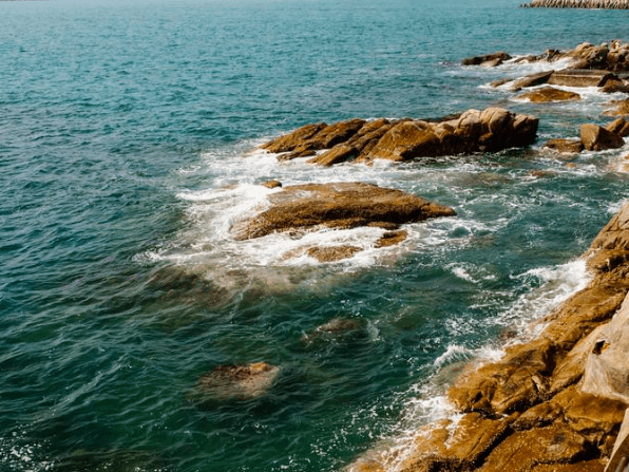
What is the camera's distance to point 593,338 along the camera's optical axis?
40.0 ft

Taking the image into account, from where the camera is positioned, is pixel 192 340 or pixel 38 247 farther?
pixel 38 247

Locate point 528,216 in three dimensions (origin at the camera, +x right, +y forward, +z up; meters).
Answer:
(7.12, 22.85, 0.64)

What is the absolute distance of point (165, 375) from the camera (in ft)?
50.7

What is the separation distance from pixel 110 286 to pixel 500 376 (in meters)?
11.9

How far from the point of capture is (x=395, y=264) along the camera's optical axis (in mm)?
19808

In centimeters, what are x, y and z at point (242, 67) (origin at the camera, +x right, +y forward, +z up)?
(-698, 7126, 1668)

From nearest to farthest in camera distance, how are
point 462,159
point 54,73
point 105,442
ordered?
point 105,442, point 462,159, point 54,73

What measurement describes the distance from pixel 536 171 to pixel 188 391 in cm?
1825

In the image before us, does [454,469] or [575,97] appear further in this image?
[575,97]

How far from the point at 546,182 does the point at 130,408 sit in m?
18.1

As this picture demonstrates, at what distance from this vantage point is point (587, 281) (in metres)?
17.2

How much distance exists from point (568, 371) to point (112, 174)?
967 inches

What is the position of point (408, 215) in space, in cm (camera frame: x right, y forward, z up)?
(308, 2269, 65)

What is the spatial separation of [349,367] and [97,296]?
8.13m

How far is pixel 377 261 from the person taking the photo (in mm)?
20053

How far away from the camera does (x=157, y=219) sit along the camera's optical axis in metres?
25.2

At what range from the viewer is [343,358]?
609 inches

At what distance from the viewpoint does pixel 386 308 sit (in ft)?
57.0

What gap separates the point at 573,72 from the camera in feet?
158

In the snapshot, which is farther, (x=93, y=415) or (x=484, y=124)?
(x=484, y=124)

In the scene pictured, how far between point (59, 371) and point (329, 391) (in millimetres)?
6173

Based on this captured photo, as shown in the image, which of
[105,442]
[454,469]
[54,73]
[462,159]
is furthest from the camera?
[54,73]
